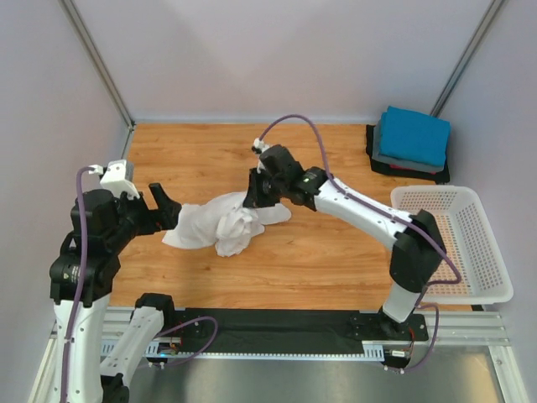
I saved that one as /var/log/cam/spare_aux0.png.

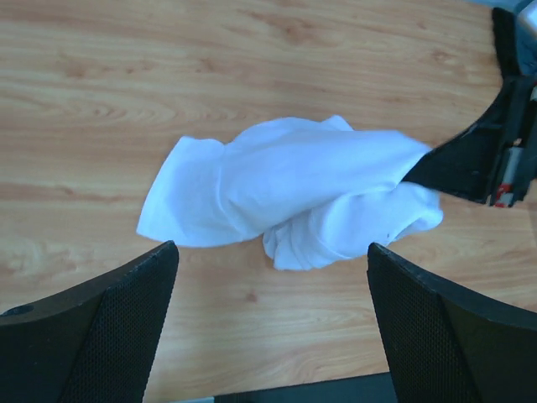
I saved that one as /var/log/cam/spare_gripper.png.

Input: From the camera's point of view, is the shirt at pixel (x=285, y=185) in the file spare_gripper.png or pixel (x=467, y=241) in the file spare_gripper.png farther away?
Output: pixel (x=467, y=241) in the file spare_gripper.png
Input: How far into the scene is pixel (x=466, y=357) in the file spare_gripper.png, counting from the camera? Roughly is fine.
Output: 71 mm
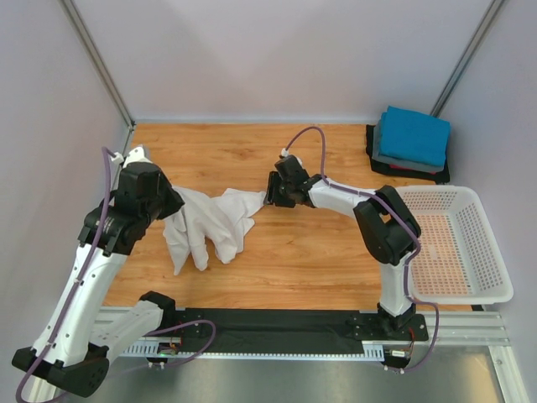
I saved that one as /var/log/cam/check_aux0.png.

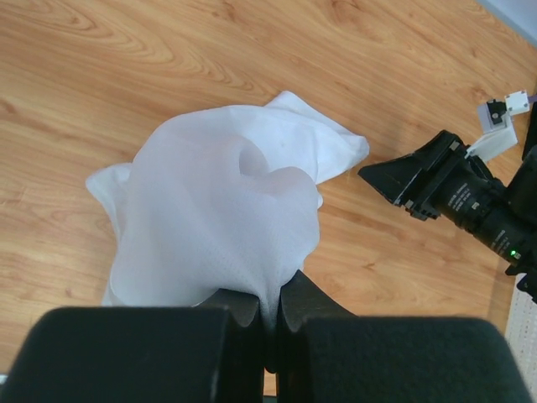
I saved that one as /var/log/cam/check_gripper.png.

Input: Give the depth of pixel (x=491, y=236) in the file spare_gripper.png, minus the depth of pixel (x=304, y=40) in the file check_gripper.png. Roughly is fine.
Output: 127 mm
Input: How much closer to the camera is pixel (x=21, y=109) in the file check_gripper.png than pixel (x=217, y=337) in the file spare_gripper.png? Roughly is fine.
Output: 91 mm
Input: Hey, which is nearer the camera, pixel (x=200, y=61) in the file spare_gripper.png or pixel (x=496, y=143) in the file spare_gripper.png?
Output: pixel (x=496, y=143) in the file spare_gripper.png
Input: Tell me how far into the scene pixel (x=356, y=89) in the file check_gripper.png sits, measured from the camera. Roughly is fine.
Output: 482 mm
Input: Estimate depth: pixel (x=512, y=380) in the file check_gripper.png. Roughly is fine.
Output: 29 mm
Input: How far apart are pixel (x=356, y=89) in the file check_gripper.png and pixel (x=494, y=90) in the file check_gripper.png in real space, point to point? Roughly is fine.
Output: 307 mm
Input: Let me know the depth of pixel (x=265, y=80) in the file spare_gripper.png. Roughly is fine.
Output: 520 mm
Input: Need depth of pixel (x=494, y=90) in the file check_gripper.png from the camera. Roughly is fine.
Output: 595 mm
